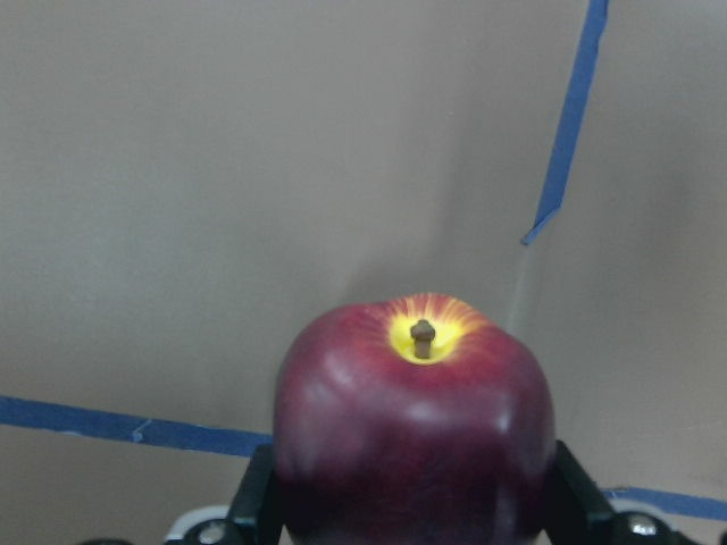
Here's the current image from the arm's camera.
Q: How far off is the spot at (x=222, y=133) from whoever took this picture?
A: In this image, the depth of the spot at (x=222, y=133) is roughly 19.1 cm.
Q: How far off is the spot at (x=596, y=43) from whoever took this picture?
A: In this image, the depth of the spot at (x=596, y=43) is roughly 21.8 cm.
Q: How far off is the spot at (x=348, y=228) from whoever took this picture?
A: In this image, the depth of the spot at (x=348, y=228) is roughly 20.3 cm.
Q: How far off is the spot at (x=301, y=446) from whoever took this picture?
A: In this image, the depth of the spot at (x=301, y=446) is roughly 13.7 cm.
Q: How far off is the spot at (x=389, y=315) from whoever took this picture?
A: In this image, the depth of the spot at (x=389, y=315) is roughly 16.0 cm.
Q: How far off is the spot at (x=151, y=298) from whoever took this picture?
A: In this image, the depth of the spot at (x=151, y=298) is roughly 19.1 cm.
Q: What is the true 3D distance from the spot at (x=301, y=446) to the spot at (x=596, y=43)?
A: The distance separating the spot at (x=301, y=446) and the spot at (x=596, y=43) is roughly 19.7 cm.
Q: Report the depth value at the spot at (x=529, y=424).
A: The camera depth at the spot at (x=529, y=424) is 13.9 cm.
